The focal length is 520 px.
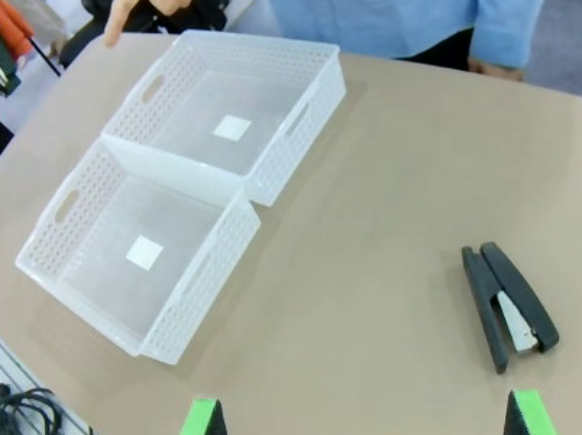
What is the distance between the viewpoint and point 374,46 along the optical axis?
745 mm

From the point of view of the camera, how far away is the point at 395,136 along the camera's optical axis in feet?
2.001

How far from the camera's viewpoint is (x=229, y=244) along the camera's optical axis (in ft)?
1.877

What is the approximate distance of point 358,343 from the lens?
0.494 m

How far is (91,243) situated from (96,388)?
214 millimetres

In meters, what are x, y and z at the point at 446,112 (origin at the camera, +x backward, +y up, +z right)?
(-0.601, 0.128, 0.183)

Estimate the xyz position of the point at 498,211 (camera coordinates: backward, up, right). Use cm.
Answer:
(-50.9, 0.8, 21.1)

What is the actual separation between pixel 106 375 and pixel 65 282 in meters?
0.171

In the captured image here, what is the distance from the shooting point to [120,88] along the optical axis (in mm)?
906

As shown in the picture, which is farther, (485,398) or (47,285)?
(47,285)

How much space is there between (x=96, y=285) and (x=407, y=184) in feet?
1.382

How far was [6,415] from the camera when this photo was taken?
30.73 inches

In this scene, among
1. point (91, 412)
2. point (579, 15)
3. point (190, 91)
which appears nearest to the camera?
point (91, 412)

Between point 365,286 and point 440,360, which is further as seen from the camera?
point 365,286

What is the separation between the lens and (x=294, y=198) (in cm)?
61.7

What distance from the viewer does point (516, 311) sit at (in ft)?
1.403

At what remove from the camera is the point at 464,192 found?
53.6 cm

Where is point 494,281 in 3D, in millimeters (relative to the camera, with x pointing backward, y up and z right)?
(-447, -56, 182)

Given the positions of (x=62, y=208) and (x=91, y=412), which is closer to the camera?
(x=91, y=412)

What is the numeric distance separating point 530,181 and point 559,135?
7.2 cm

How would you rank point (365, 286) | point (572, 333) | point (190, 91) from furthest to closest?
1. point (190, 91)
2. point (365, 286)
3. point (572, 333)

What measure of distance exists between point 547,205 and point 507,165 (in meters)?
0.067

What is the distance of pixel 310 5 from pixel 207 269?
1.408 ft
